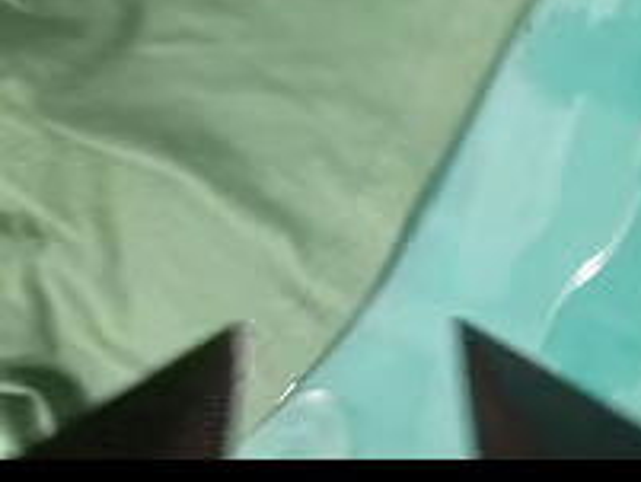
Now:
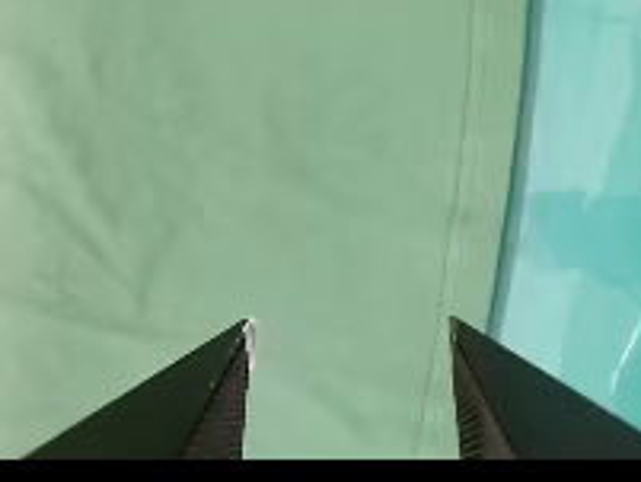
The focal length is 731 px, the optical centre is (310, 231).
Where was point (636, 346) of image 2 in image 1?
out of view
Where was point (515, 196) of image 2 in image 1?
out of view
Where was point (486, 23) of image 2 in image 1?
out of view
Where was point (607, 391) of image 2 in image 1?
out of view
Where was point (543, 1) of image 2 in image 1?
out of view
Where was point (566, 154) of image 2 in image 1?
out of view
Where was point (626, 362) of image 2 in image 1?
out of view
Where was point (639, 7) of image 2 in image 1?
out of view
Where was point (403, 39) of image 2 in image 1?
out of view
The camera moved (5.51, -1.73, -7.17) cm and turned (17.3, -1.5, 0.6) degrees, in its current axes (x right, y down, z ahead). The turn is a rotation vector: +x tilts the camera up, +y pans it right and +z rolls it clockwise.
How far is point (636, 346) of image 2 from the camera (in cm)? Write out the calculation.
In image 1: out of view, so can't triangulate
Estimated depth ≈ 31.7 cm
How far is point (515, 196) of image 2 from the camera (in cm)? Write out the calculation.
In image 1: out of view, so can't triangulate
Estimated depth ≈ 32.7 cm
